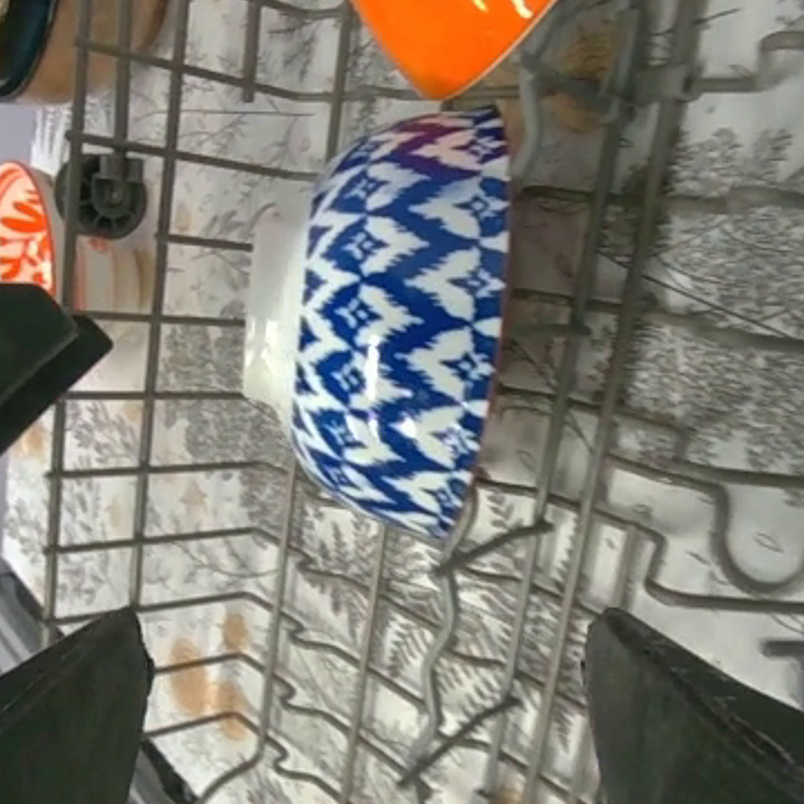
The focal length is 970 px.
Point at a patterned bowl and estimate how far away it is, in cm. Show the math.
Pixel: (376, 282)
Opposite edges: (361, 512), (388, 129)
Span in pixels = sqrt((388 - 361)**2 + (512 - 129)**2) = 384 px
Actual span ~ 9.3 cm
Depth = focal length * actual span / span in pixels = 970 * 9.3 / 384 = 23.5 cm
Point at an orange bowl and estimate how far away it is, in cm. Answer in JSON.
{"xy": [447, 14], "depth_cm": 22.0}
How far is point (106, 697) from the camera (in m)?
0.125
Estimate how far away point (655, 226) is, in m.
0.259
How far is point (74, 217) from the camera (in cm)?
32.8
